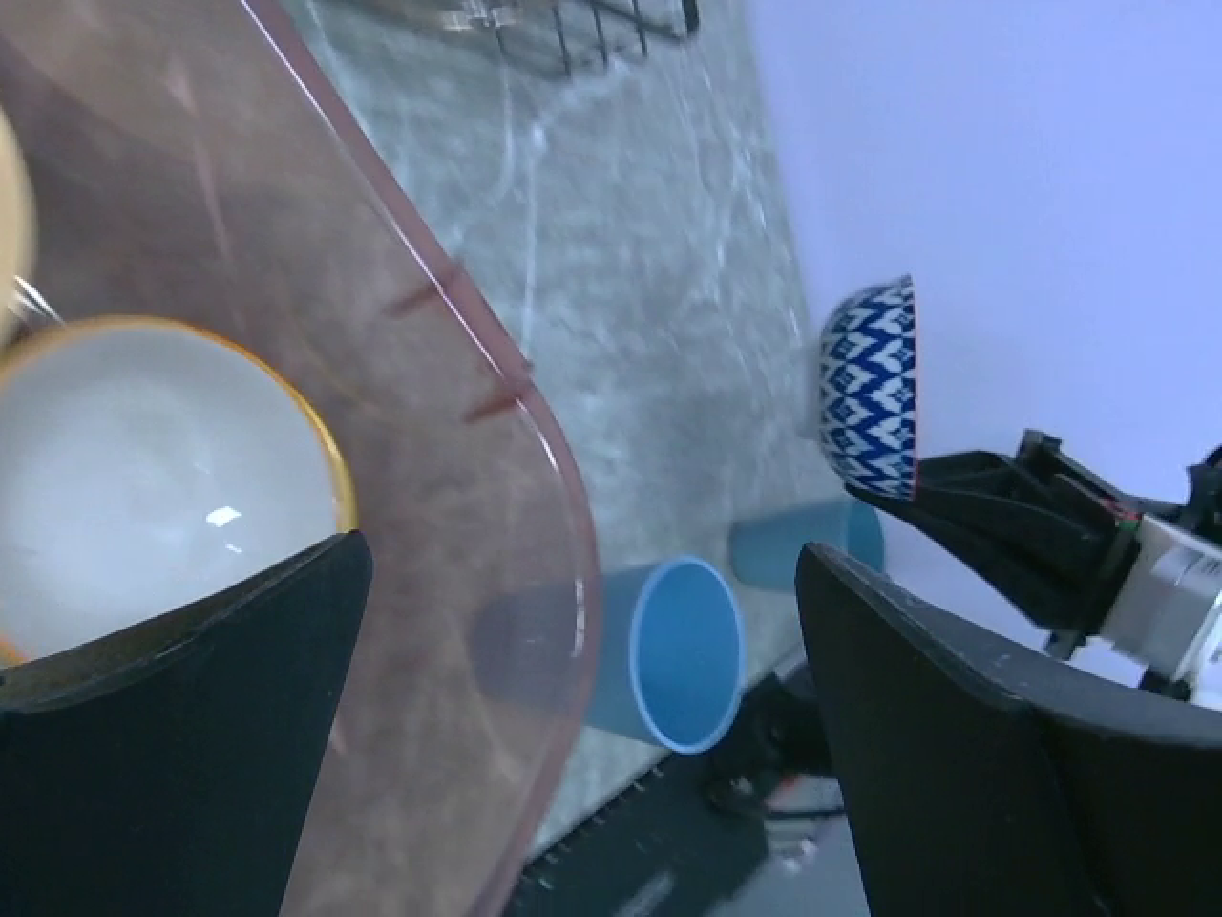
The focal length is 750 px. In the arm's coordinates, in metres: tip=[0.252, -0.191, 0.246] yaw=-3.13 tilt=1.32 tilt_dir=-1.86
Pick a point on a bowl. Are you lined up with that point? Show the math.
Bowl: at (867, 342)
Spot straight below the gripper: (161, 616)
Gap right in the image ≈ 0.216 m
Gap up in the image ≈ 0.135 m
Image right, in the arm's axes = (cos(yaw), sin(yaw)) = (cos(-3.13), sin(-3.13)) = (-1.000, -0.012)
Image up, in the arm's axes = (-sin(yaw), cos(yaw)) = (0.012, -1.000)
Move = gap right × image right + gap up × image up = 0.216 × (-1.000, -0.012) + 0.135 × (0.012, -1.000) = (-0.214, -0.138) m
New position = tip + move = (0.252, -0.191) + (-0.214, -0.138) = (0.038, -0.329) m
Length of the move = √((-0.214)² + (-0.138)²) = 0.255 m
Lined up (within 0.02 m)? 0.255 ≥ 0.02, so no
